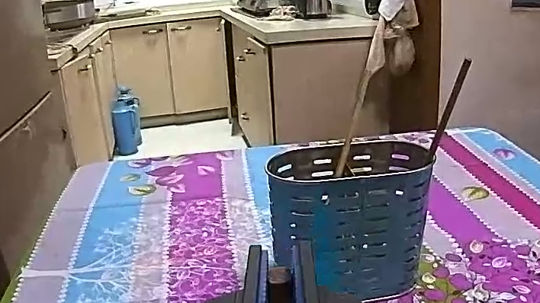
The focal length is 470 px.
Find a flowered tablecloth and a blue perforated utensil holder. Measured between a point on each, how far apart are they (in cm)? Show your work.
Flowered tablecloth: at (142, 263), depth ≈ 51.1 cm
Blue perforated utensil holder: at (351, 218), depth ≈ 39.8 cm
Difference across the image ≈ 23.3 cm
Depth difference = 51.1 − 39.8 = 11.3 cm
Total distance = √(difference across the image² + depth difference²) = √(23.3² + 11.3²) = 25.9 cm
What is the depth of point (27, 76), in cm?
106.5
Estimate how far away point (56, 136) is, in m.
1.26
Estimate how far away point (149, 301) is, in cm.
44.5
